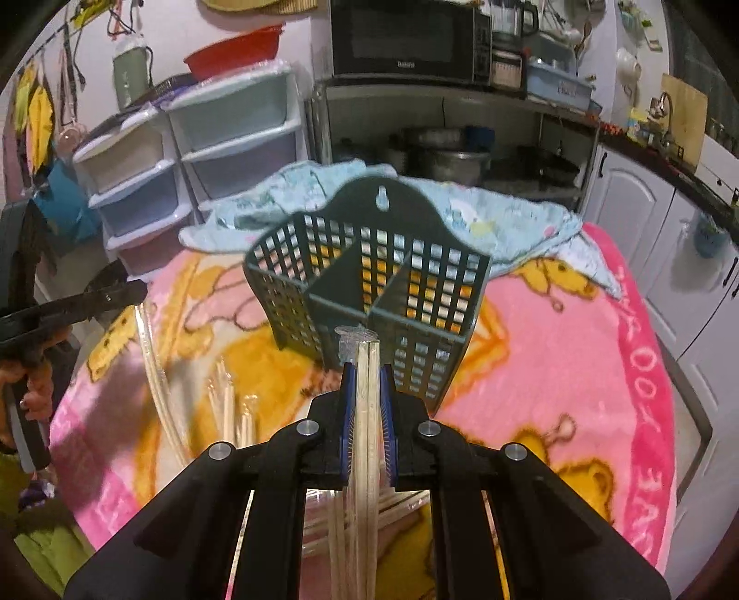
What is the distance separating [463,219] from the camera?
40.3 centimetres

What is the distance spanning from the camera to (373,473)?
0.337 ft

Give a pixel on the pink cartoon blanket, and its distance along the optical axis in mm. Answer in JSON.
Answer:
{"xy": [554, 350], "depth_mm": 260}

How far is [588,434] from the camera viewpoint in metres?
0.19

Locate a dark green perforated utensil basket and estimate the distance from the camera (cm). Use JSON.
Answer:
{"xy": [369, 286], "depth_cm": 26.7}

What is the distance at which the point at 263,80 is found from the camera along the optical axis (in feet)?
1.56

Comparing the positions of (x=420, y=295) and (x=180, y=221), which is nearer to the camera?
(x=420, y=295)

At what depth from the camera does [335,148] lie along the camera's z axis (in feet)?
2.95

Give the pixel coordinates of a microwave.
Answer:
(407, 41)

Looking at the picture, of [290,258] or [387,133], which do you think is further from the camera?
[387,133]

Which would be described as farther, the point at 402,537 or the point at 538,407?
the point at 538,407

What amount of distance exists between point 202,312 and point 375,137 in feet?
3.13

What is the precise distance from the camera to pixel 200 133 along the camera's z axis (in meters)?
0.54

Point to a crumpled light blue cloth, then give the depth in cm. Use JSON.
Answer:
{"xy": [485, 216], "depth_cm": 40.4}

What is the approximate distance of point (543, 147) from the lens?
1.10 meters

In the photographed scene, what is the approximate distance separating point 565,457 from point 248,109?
856mm

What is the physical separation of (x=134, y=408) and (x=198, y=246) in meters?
0.30

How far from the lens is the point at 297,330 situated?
9.77 inches

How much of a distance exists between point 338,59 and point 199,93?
342 millimetres

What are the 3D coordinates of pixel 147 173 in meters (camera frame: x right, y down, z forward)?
(-0.606, -0.358, 0.548)

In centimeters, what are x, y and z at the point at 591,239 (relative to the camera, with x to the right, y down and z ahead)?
(42.0, -11.8, 39.6)
